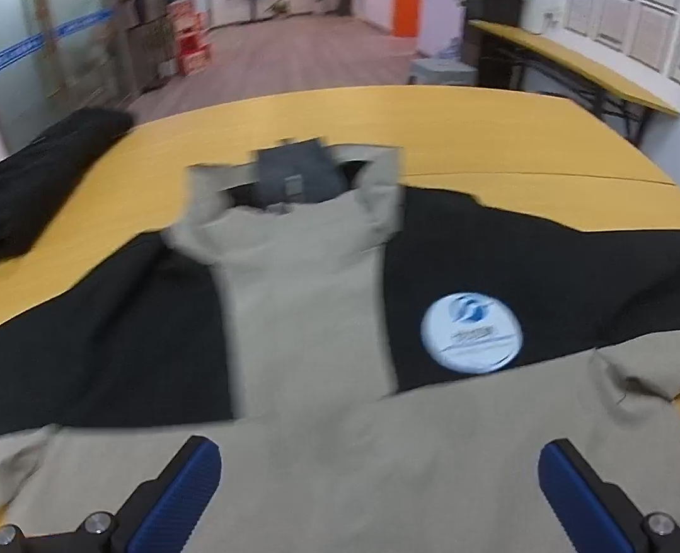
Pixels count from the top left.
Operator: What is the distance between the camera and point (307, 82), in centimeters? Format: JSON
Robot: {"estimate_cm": 298.3}
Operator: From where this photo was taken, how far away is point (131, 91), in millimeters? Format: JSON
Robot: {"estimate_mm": 3332}
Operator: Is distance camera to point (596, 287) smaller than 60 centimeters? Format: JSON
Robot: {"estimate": true}
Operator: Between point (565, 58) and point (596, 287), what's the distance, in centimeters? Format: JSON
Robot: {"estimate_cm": 156.9}
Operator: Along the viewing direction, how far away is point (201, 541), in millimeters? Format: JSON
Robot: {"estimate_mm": 178}
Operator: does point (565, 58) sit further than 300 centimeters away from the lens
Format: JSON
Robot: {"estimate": false}
